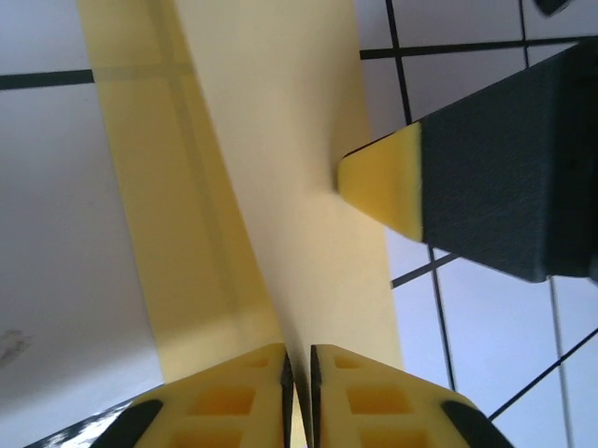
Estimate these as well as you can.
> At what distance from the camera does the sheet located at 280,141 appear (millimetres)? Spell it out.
one hundred thirty-seven millimetres
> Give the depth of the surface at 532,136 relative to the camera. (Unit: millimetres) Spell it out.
ninety-three millimetres
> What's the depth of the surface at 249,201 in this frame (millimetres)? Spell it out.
one hundred thirty-two millimetres
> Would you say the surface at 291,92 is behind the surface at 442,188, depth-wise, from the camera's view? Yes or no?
yes
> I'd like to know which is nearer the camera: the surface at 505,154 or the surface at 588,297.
the surface at 505,154
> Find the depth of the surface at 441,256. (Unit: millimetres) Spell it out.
one hundred eighty-three millimetres
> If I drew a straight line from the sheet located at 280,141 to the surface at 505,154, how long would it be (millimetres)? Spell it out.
seventy-four millimetres
